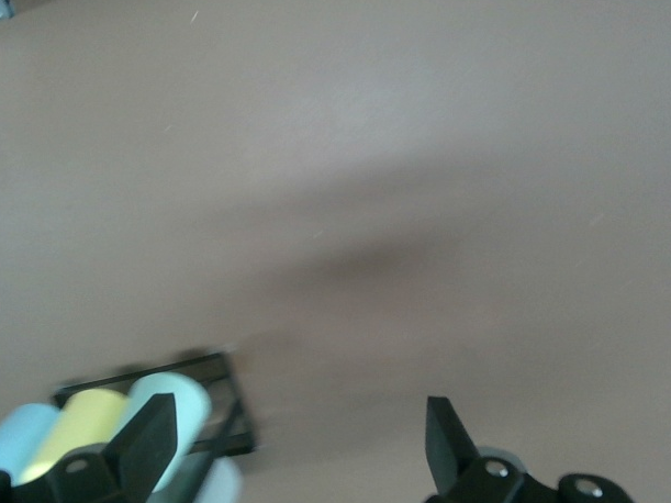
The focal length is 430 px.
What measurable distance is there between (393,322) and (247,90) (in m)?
0.288

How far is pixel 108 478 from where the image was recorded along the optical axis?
10.5 cm

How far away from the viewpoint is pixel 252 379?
0.500 meters

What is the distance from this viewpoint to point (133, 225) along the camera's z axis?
46.4 centimetres

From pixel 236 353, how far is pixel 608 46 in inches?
19.36

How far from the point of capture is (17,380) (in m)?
0.521

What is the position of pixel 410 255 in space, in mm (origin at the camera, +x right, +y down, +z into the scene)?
(79, 4, 452)

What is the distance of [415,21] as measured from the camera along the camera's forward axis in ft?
1.307

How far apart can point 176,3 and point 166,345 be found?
1.195 ft

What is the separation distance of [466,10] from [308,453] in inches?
20.20

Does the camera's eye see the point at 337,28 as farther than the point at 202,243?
No

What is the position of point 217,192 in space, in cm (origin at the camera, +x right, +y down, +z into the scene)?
(-12.5, -6.2, 44.9)

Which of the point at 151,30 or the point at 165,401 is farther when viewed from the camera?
the point at 151,30

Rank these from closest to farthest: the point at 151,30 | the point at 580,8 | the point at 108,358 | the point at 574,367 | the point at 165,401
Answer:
1. the point at 165,401
2. the point at 580,8
3. the point at 151,30
4. the point at 574,367
5. the point at 108,358

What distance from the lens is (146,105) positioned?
43.2cm

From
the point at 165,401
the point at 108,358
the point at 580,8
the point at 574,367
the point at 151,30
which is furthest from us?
the point at 108,358

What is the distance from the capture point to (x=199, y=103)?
0.429m

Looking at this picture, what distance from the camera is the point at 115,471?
11.2 centimetres

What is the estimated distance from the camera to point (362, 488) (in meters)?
0.527

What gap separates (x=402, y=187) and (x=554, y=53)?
0.613 ft

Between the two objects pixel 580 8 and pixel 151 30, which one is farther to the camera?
pixel 151 30

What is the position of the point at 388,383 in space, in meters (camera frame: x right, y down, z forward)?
(0.061, 0.153, 0.490)

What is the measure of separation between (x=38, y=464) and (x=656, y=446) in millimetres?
646
